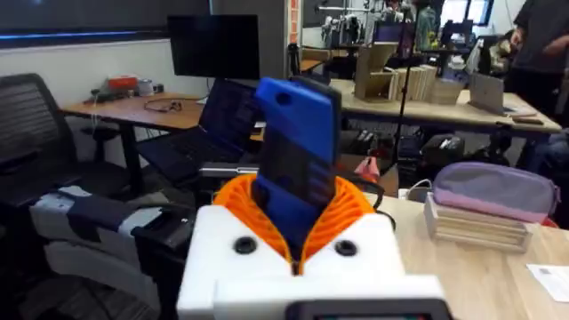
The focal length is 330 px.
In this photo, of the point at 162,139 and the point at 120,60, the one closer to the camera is the point at 162,139.
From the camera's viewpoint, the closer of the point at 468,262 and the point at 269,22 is the point at 468,262.
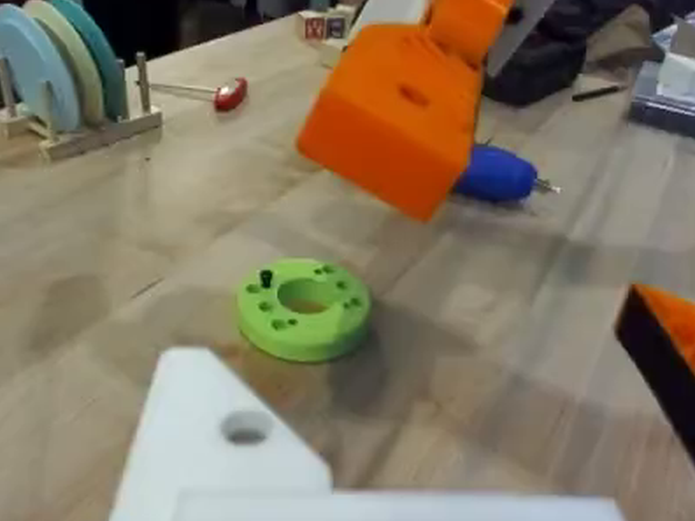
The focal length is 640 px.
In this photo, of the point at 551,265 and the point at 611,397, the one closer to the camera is the point at 611,397.
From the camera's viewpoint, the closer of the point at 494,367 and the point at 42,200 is the point at 494,367.
